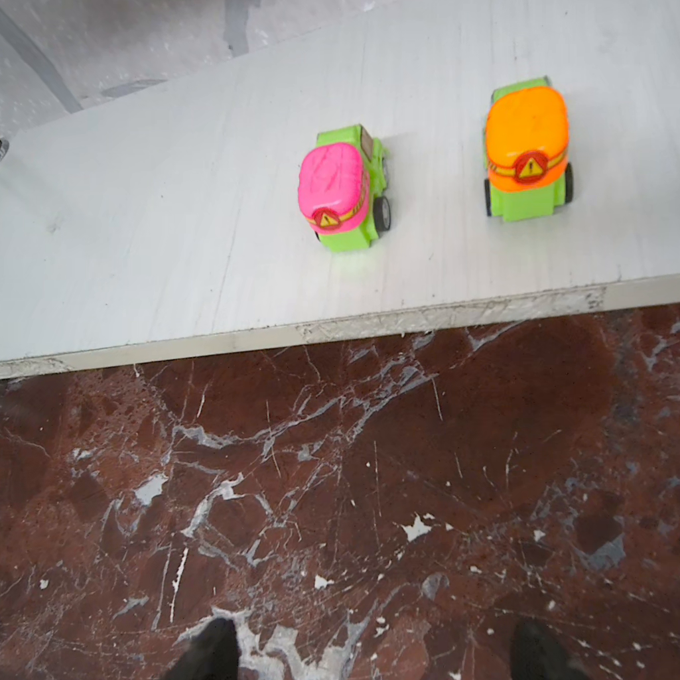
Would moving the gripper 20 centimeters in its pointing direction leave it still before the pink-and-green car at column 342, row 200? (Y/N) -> N
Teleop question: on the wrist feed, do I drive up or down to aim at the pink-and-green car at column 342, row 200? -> up
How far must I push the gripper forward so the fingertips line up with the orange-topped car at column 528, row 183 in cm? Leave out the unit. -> 9.7
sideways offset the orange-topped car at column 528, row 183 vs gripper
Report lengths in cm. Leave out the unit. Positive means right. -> 5.5
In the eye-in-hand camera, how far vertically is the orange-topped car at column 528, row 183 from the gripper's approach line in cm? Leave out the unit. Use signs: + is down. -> -7.6
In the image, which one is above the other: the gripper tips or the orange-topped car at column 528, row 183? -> the orange-topped car at column 528, row 183
